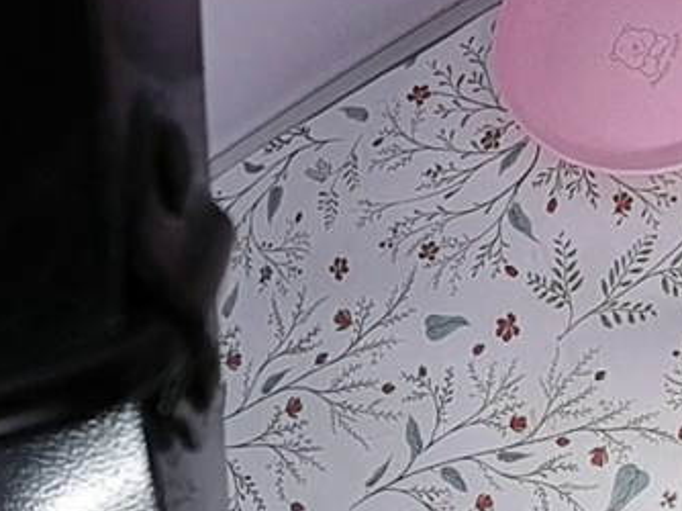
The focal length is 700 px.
Question: What depth does the camera see the spot at x=172, y=420 at? Tell me briefly.
Answer: 7.0 centimetres or so.

Question: Judging from the image, how far is the spot at x=21, y=70 from the spot at x=397, y=7? Tell me briefly.
Answer: Around 51.5 centimetres, point to point.

Question: What is the distance between the camera and the spot at x=519, y=448? Tell me briefly.
Answer: Looks like 40.6 centimetres.

Question: Estimate the extra distance from the camera to the spot at x=350, y=56 compared with the spot at x=464, y=250. Tell me briefly.
Answer: About 10.4 centimetres.

Question: what depth is the spot at x=21, y=70 at
Tell me briefly.
Answer: Close to 5.9 centimetres.

Question: Depth to the spot at x=672, y=99, please. Tell me briefly.
Answer: Around 40.6 centimetres.

Question: Please report the distance between the lens and the spot at x=397, y=7. Tell me briefly.
Answer: The spot at x=397, y=7 sits about 53.6 centimetres away.

Question: So how far is the spot at x=350, y=56 from the spot at x=672, y=99? Tell me briefly.
Answer: Close to 27.0 centimetres.

